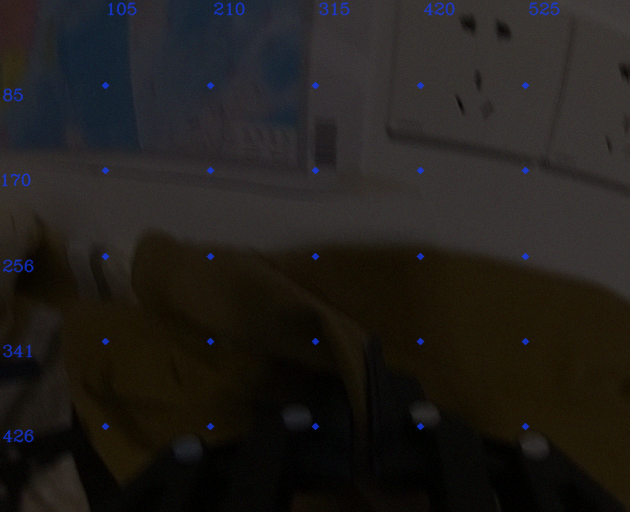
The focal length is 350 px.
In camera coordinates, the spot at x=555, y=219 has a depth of 16.7 centimeters.
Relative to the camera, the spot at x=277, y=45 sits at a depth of 16.3 centimeters.
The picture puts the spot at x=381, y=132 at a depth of 17.6 centimeters.
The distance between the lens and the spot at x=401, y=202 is 19.7 centimeters.
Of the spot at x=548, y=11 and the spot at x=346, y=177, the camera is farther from the spot at x=346, y=177.
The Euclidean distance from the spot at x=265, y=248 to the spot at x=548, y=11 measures 22.9 centimeters.
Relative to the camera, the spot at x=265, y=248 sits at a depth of 25.2 centimeters.
